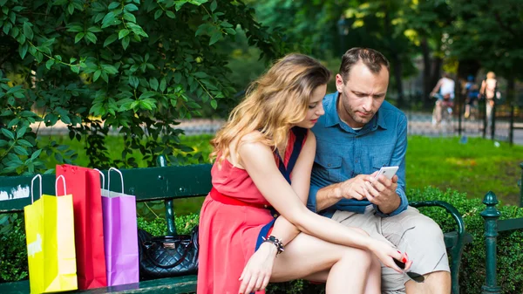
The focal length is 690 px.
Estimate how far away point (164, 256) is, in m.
3.449
